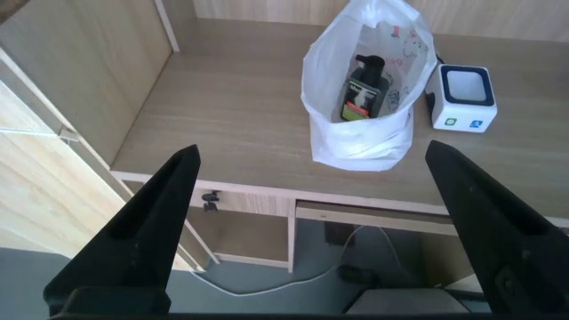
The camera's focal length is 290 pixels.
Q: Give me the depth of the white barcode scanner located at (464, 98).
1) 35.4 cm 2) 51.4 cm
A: 2) 51.4 cm
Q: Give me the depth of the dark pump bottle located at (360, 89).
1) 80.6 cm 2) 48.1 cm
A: 2) 48.1 cm
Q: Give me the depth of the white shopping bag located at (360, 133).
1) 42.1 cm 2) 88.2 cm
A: 1) 42.1 cm
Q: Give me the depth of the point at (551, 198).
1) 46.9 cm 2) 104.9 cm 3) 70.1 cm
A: 1) 46.9 cm
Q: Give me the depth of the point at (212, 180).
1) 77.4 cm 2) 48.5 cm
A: 2) 48.5 cm
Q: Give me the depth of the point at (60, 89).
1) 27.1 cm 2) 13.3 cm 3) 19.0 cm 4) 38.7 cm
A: 4) 38.7 cm
